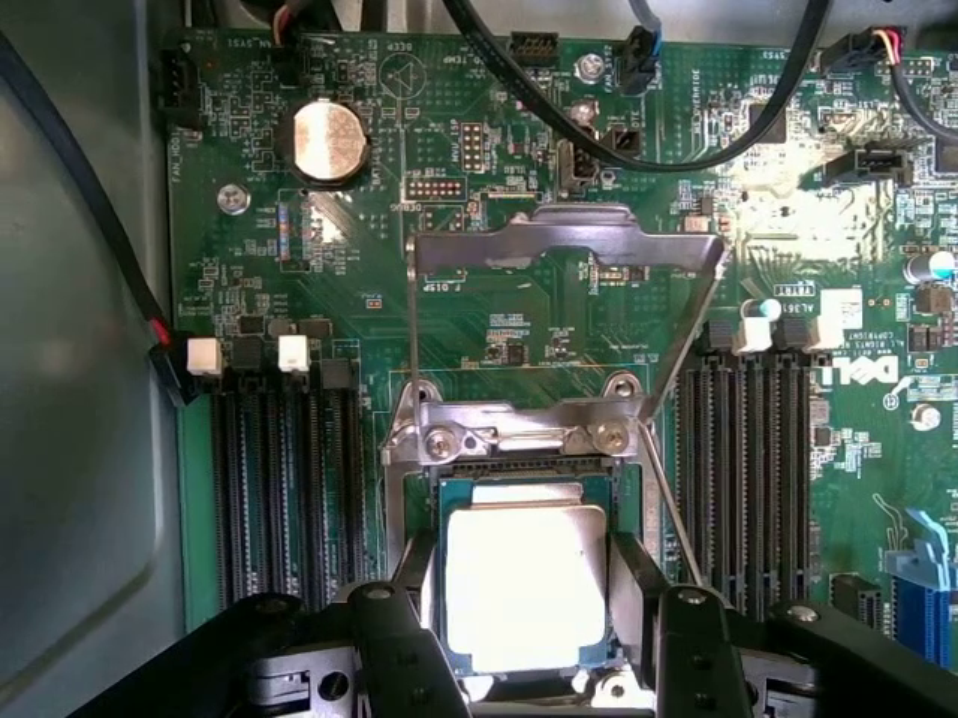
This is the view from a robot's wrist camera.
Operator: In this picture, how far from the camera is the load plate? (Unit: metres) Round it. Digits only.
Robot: 0.11
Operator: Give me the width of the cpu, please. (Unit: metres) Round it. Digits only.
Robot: 0.04
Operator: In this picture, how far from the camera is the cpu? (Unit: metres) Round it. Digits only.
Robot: 0.14
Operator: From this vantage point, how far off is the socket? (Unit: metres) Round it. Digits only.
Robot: 0.15
